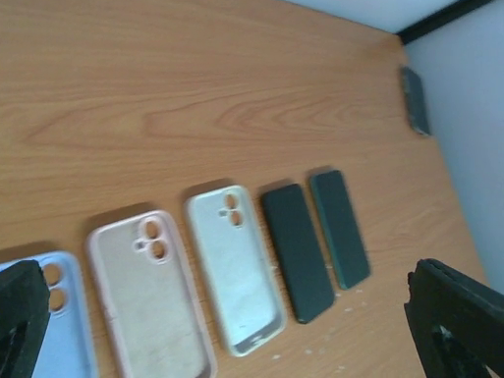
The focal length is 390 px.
### Find the distance between the pale case located at (235, 270) and the pink case located at (149, 285). A rough figure will do. Spell it out.
four inches

### From the camera, how far is the pink case located at (149, 285)? A rough figure will do. Spell it out.
twelve inches

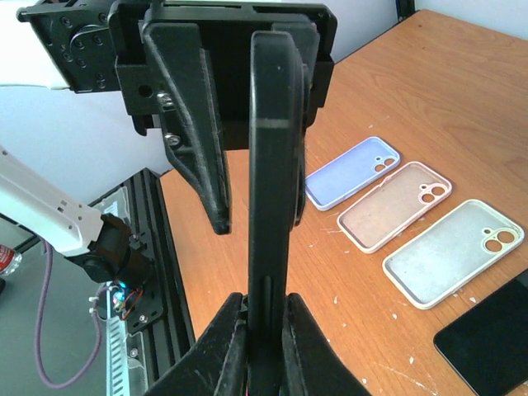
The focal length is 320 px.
### Find the distance between the black phone located at (268, 165) and the pinkish case located at (393, 205). A rough figure will do. Spell it out.
seventeen inches

### From the camera, how far is the pinkish case located at (393, 205)? A rough figure will do. Spell it out.
eighteen inches

